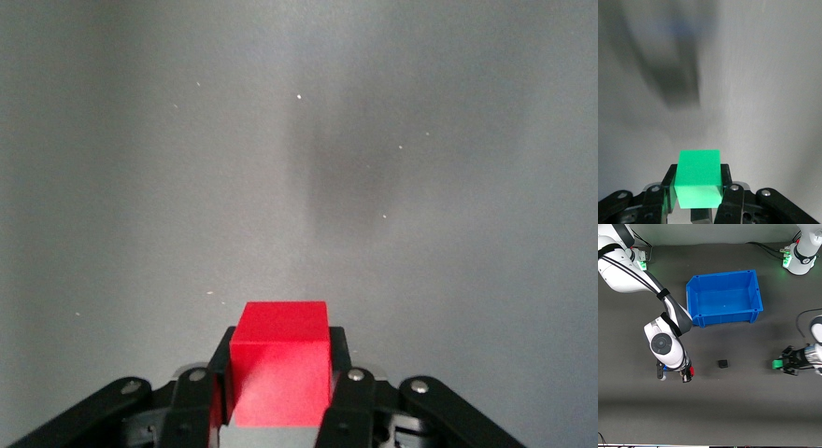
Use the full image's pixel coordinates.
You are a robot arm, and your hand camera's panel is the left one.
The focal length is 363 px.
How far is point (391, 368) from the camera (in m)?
0.26
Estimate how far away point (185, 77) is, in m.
0.23
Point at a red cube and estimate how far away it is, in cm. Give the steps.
Location: (278, 359)
Edges: (280, 301), (280, 427)
Size in the image = 427 − 301 = 126 px
Actual size ≈ 4.7 cm
Depth = focal length × actual size / size in the image = 363 × 4.7 / 126 = 13.5 cm
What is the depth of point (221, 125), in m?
0.23
